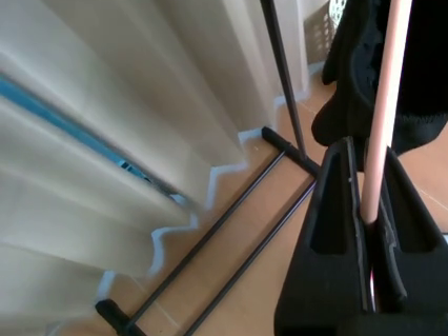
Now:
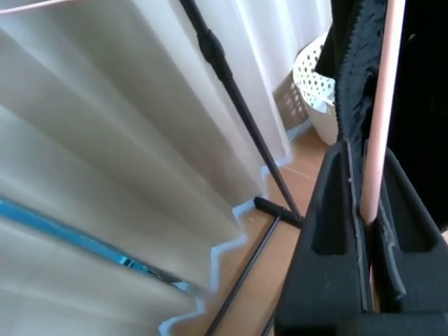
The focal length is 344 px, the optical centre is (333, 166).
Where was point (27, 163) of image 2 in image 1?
[36, 45]
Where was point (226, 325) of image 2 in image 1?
[214, 244]
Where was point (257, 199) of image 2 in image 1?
[265, 129]
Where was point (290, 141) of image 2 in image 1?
[310, 76]
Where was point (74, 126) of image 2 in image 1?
[90, 14]
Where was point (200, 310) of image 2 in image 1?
[193, 225]
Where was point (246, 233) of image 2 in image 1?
[248, 160]
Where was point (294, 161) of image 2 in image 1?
[310, 98]
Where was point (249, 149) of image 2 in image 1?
[268, 76]
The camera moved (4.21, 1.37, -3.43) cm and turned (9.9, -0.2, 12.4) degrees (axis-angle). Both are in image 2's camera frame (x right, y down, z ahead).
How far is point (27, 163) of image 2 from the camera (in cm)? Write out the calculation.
Match in image 1: (36, 45)
Lens distortion: small
Corrected for the turn = (36, 45) rotated by (-9.9, 0.2, -12.4) degrees = (34, 172)
Shift in y = 172 - 163 = 9 px, too small to triangulate
Depth by eye ~ 57.4 cm
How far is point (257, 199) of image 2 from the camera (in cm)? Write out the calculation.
Match in image 1: (265, 129)
Lens distortion: small
Corrected for the turn = (265, 129) rotated by (-9.9, 0.2, -12.4) degrees = (266, 203)
Shift in x = 266 - 257 = 9 px, too small to triangulate
Depth by eye ~ 128.0 cm
